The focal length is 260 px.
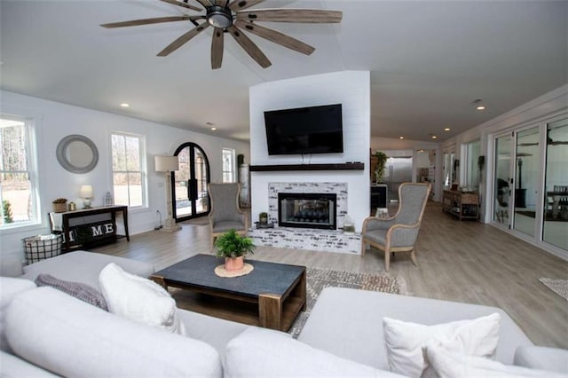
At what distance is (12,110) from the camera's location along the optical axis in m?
4.01

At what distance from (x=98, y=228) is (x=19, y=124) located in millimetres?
2031

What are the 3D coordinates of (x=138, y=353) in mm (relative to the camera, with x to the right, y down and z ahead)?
(-434, 492, 782)

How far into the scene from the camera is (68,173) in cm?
470

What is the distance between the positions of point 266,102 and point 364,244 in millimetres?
2872

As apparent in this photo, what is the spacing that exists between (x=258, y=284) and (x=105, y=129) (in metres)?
5.09

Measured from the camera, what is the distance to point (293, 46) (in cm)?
223

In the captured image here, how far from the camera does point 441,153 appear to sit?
10.1 m

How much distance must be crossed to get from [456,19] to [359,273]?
281 centimetres

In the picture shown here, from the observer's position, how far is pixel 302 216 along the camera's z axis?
15.4 ft

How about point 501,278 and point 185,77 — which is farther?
point 185,77

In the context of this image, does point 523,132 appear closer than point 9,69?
No

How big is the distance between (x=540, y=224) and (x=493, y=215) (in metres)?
1.97

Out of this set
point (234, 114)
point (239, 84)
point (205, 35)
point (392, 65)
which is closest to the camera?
point (205, 35)

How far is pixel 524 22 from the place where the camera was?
2.35 metres

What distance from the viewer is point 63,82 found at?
3.72 metres

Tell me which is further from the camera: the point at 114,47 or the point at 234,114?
the point at 234,114

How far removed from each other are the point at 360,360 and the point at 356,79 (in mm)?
3814

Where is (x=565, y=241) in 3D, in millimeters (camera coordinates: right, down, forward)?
(4136, 775, 3838)

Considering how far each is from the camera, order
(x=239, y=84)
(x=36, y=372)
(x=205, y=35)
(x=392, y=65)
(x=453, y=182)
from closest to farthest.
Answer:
1. (x=36, y=372)
2. (x=205, y=35)
3. (x=392, y=65)
4. (x=239, y=84)
5. (x=453, y=182)

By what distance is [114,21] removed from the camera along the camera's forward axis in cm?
250

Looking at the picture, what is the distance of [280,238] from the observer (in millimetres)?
4477

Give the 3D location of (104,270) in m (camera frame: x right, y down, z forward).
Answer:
(-0.85, 0.38, 1.23)
